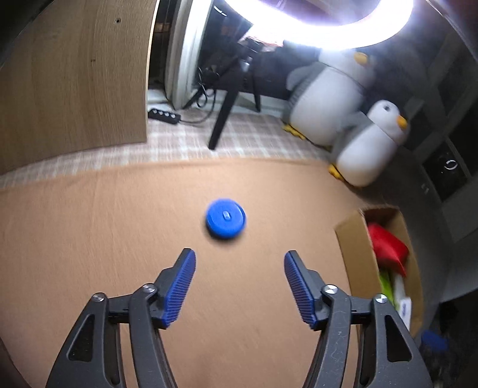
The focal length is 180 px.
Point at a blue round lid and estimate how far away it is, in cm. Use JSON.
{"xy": [224, 216], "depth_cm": 22.5}
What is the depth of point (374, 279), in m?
0.187
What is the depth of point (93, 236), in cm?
17.3
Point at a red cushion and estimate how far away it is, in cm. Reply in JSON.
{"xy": [390, 251], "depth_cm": 21.0}
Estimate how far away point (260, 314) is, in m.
0.187
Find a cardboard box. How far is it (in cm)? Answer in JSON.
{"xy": [352, 233], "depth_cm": 24.1}
